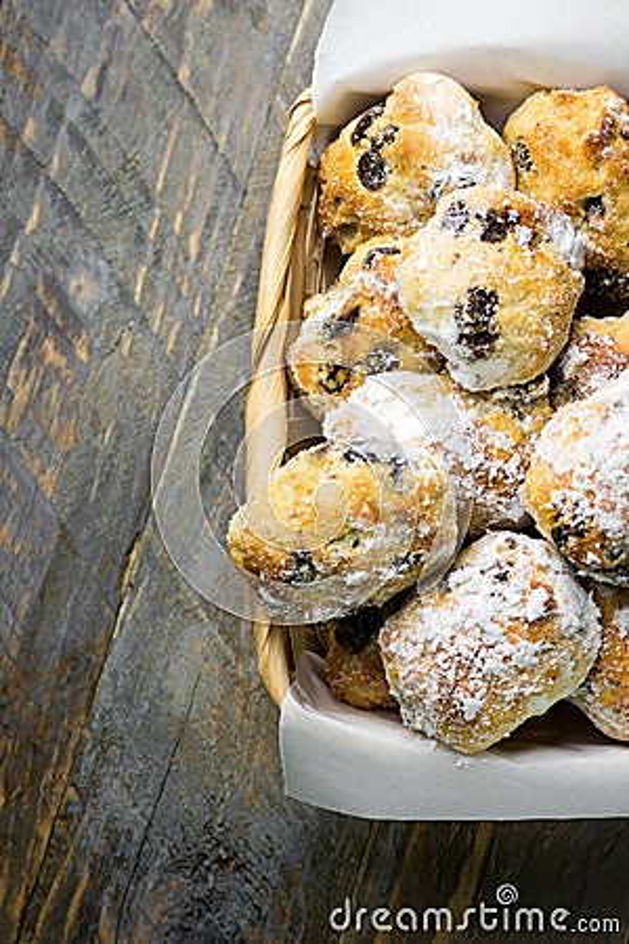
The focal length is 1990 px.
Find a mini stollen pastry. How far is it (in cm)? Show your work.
Position in the image: (456, 433)
Edges: (351, 395), (527, 464)
Apparent size = sqrt((527 - 351)**2 + (464 - 395)**2) = 189 px
Physical size ~ 5.3 cm
Distance from the camera = focal length * physical size / apparent size = 1990 * 5.3 / 189 = 55.8 cm
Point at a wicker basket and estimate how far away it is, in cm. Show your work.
Position in the image: (267, 353)
Edges: (271, 697), (309, 89)
Apparent size = sqrt((309 - 271)**2 + (697 - 89)**2) = 609 px
Physical size ~ 18.0 cm
Distance from the camera = focal length * physical size / apparent size = 1990 * 18.0 / 609 = 58.8 cm
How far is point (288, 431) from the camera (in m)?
0.586
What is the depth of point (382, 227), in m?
0.593
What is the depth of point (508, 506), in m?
0.565
